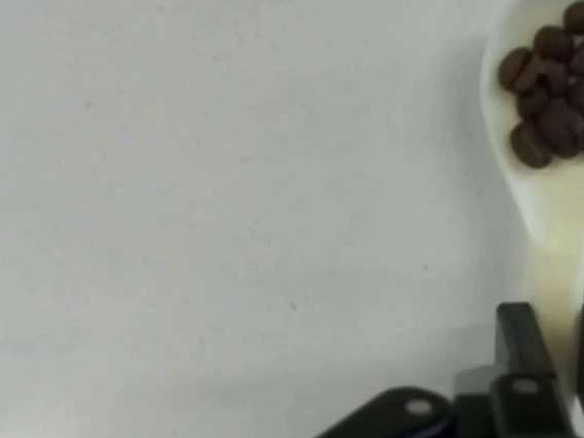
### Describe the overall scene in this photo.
A pale spoon holding a small pile of dark brown beans is at the right side of the view, over a plain light grey or white surface. Black gripper parts are visible at the bottom right, around the spoon's handle. The rest of the surface is empty apart from a few tiny specks.

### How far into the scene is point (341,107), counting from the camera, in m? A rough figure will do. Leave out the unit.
0.18

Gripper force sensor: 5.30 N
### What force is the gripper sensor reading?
The gripper force sensor reads 5.30 N.

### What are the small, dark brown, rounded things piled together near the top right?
They look like roasted coffee beans.

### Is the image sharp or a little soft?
The image is a little soft, with fine details slightly blurred.

